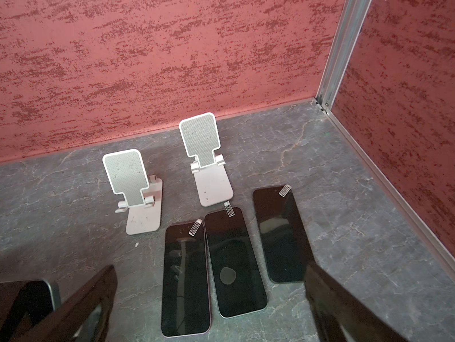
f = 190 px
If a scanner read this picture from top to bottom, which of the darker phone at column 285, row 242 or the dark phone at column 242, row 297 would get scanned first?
the darker phone

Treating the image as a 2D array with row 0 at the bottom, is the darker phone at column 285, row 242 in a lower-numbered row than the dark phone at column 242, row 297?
no

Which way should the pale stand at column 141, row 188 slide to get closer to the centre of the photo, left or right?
right

